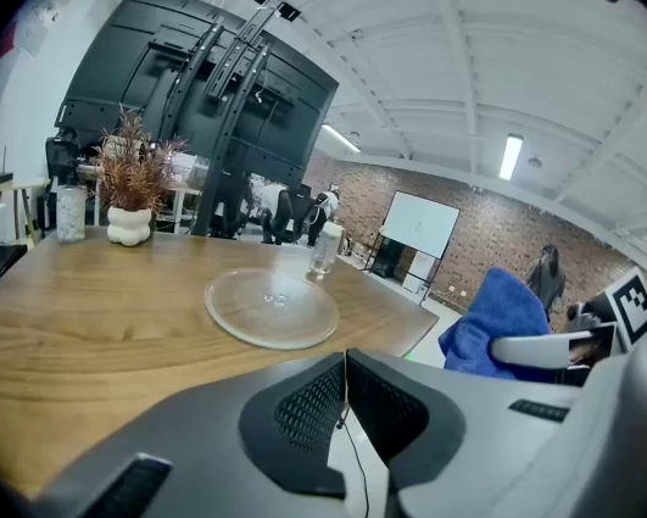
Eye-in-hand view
(1) I want to know how far the point at [274, 337] is from the camera. Measure in mm.
Solution: 255 mm
(2) The point at [249, 189] is how far from the camera? Measure in mm.
Solution: 2176 mm
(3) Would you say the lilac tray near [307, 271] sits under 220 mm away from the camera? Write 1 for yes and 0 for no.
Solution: no lilac tray in view
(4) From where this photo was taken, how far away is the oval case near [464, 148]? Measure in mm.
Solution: not visible
(5) From the camera, how far is the plate near [272, 308]? Measure in mm.
Solution: 318 mm
